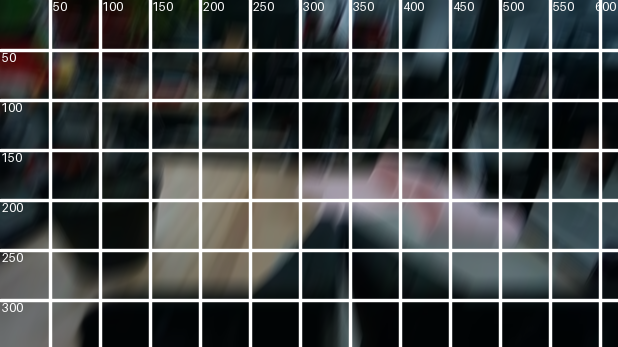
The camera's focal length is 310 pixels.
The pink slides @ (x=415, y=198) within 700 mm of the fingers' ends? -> yes
